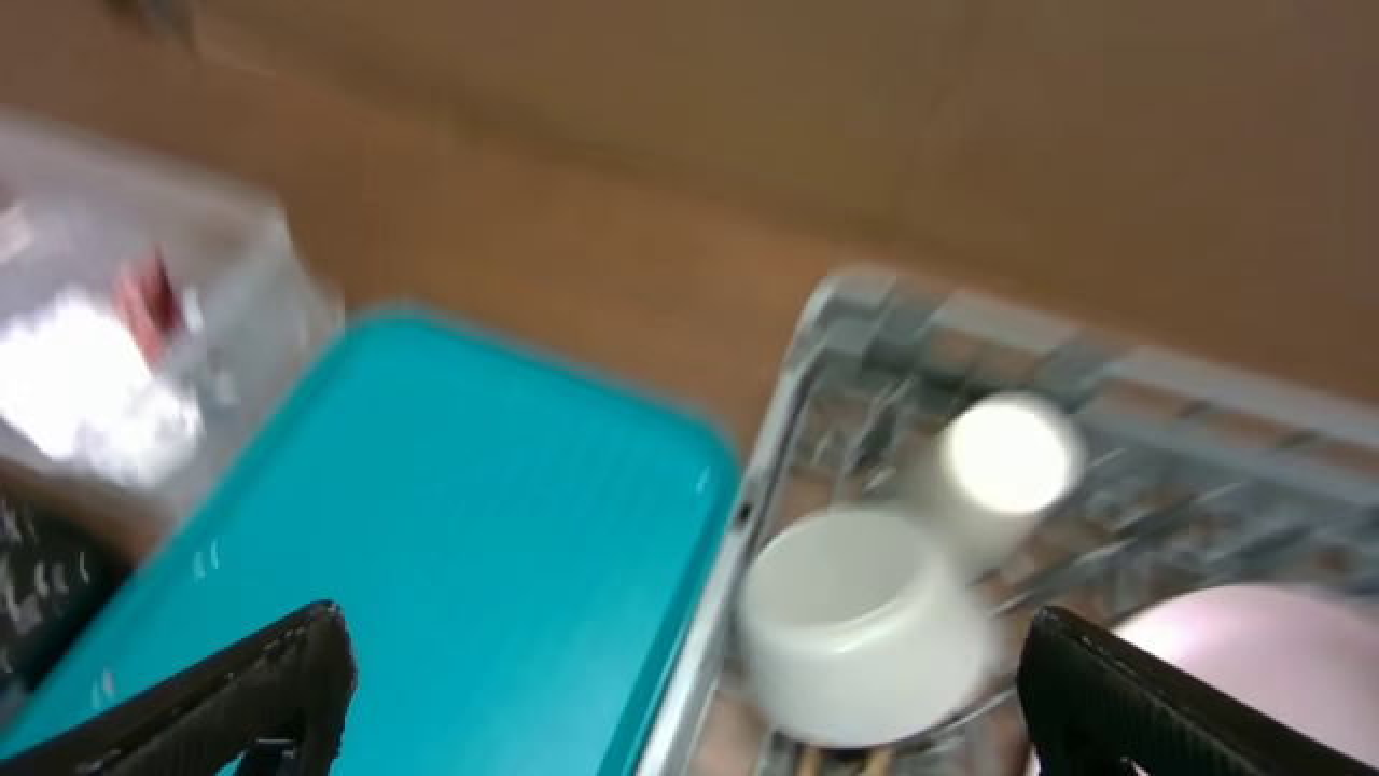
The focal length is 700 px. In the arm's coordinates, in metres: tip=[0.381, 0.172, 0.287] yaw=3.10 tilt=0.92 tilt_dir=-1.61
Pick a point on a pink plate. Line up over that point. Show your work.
Pink plate: at (1272, 649)
Where the gripper would land: (686, 724)
Error right in the picture ≈ 0.230 m
Error up in the picture ≈ 0.026 m
Picture right, in the arm's axes = (cos(yaw), sin(yaw)) = (cos(3.10), sin(3.10)) = (-0.999, 0.042)
Picture up, in the arm's axes = (-sin(yaw), cos(yaw)) = (-0.042, -0.999)
Move = error right × picture right + error up × picture up = 0.230 × (-0.999, 0.042) + 0.026 × (-0.042, -0.999) = (-0.231, -0.016) m
Goal = tip + move = (0.381, 0.172) + (-0.231, -0.016) = (0.150, 0.156) m
Length of the move = √((-0.231)² + (-0.016)²) = 0.232 m
Lined up before the move (within 0.02 m)? 0.232 ≥ 0.02, so no
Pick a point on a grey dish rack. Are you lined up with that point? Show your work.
Grey dish rack: at (862, 324)
Where the gripper would land: (686, 724)
Error right in the picture ≈ 0.101 m
Error up in the picture ≈ 0.213 m
Picture right, in the arm's axes = (cos(yaw), sin(yaw)) = (cos(3.10), sin(3.10)) = (-0.999, 0.042)
Picture up, in the arm's axes = (-sin(yaw), cos(yaw)) = (-0.042, -0.999)
Move = error right × picture right + error up × picture up = 0.101 × (-0.999, 0.042) + 0.213 × (-0.042, -0.999) = (-0.110, -0.209) m
Goal = tip + move = (0.381, 0.172) + (-0.110, -0.209) = (0.271, -0.037) m
Length of the move = √((-0.110)² + (-0.209)²) = 0.236 m
Lined up (within 0.02 m)? 0.236 ≥ 0.02, so no
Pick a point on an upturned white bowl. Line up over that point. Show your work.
Upturned white bowl: at (862, 628)
Where the gripper would land: (686, 724)
Error right in the picture ≈ 0.071 m
Error up in the picture ≈ 0.034 m
Picture right, in the arm's axes = (cos(yaw), sin(yaw)) = (cos(3.10), sin(3.10)) = (-0.999, 0.042)
Picture up, in the arm's axes = (-sin(yaw), cos(yaw)) = (-0.042, -0.999)
Move = error right × picture right + error up × picture up = 0.071 × (-0.999, 0.042) + 0.034 × (-0.042, -0.999) = (-0.072, -0.031) m
Goal = tip + move = (0.381, 0.172) + (-0.072, -0.031) = (0.309, 0.141) m
Length of the move = √((-0.072)² + (-0.031)²) = 0.078 m
Lined up before the move (within 0.02 m)? 0.078 ≥ 0.02, so no
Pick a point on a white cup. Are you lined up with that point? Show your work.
White cup: at (1011, 458)
Where the gripper would land: (686, 724)
Error right in the picture ≈ 0.149 m
Error up in the picture ≈ 0.110 m
Picture right, in the arm's axes = (cos(yaw), sin(yaw)) = (cos(3.10), sin(3.10)) = (-0.999, 0.042)
Picture up, in the arm's axes = (-sin(yaw), cos(yaw)) = (-0.042, -0.999)
Move = error right × picture right + error up × picture up = 0.149 × (-0.999, 0.042) + 0.110 × (-0.042, -0.999) = (-0.153, -0.104) m
Goal = tip + move = (0.381, 0.172) + (-0.153, -0.104) = (0.228, 0.068) m
Length of the move = √((-0.153)² + (-0.104)²) = 0.185 m
Lined up (within 0.02 m)? 0.185 ≥ 0.02, so no
